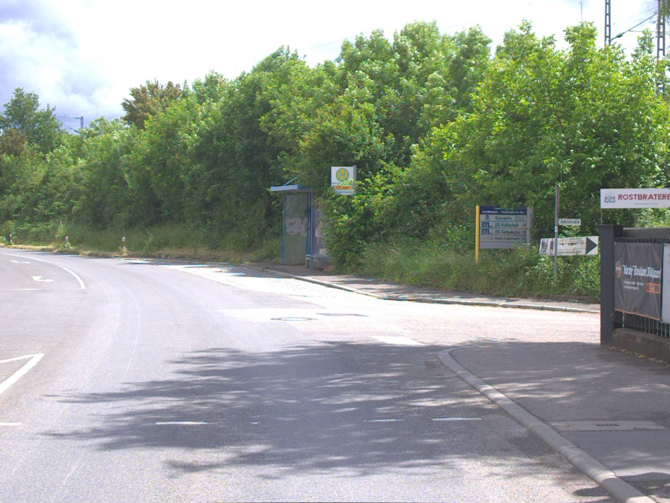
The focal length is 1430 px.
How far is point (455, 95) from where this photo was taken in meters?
40.8

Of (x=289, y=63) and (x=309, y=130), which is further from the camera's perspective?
(x=289, y=63)

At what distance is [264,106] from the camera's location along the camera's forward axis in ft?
203

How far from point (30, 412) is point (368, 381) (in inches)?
140

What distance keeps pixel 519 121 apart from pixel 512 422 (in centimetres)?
2712

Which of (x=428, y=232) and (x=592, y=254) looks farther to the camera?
(x=428, y=232)

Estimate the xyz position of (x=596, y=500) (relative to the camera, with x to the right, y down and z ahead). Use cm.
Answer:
(144, 136, 793)

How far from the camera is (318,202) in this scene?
5244cm

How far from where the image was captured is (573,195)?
35862mm

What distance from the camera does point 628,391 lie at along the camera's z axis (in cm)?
1248

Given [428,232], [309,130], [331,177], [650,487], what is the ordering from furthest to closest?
[309,130] > [331,177] > [428,232] > [650,487]

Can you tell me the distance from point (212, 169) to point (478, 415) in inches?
2407

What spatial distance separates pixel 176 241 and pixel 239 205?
21.4ft

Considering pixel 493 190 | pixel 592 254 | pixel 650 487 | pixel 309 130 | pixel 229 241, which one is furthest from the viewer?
pixel 229 241

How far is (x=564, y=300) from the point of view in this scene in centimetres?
3319

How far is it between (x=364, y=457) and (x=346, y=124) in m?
37.4

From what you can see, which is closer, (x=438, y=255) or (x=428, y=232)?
(x=438, y=255)

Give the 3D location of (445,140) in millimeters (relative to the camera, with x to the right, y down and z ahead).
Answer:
(2947, -2940, 38238)

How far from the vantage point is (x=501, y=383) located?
13.3m

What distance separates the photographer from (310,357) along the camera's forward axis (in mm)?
16475

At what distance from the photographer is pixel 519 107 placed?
122 feet

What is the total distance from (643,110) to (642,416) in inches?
962

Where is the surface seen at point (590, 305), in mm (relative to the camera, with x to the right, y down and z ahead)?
(5730, 1198, 32239)
